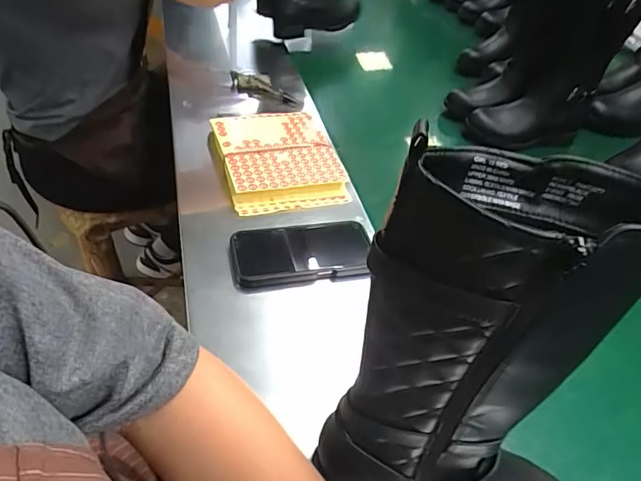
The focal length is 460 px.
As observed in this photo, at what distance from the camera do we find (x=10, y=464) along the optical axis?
0.568 ft

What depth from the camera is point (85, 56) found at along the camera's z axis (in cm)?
69.4

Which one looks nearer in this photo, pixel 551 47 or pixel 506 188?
pixel 506 188

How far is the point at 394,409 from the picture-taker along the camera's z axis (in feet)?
0.96

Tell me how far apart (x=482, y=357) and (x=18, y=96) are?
0.81m

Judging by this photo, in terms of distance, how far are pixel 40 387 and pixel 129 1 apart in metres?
0.64

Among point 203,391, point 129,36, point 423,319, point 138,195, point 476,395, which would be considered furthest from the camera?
point 138,195

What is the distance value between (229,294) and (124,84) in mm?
455

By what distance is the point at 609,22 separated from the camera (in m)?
0.74

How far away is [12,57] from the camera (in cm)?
68.9

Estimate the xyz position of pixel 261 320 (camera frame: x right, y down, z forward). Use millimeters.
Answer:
(-62, 83, 476)

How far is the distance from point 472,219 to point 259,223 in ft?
1.36

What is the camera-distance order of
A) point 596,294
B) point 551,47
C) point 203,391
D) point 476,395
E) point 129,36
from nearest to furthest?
point 596,294 → point 476,395 → point 203,391 → point 129,36 → point 551,47

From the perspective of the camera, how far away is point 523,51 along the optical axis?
2.863 ft

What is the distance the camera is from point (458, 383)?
26.4cm

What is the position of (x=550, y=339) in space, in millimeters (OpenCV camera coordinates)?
(110, 48, 225)

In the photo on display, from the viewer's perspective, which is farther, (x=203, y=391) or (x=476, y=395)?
(x=203, y=391)

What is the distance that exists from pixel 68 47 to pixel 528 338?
0.73 meters

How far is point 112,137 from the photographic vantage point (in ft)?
2.73

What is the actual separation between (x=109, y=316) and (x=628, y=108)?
1.03 m

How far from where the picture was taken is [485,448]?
11.68 inches

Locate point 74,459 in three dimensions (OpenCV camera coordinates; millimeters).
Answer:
(-116, 104, 210)

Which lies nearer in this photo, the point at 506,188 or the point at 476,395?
the point at 506,188
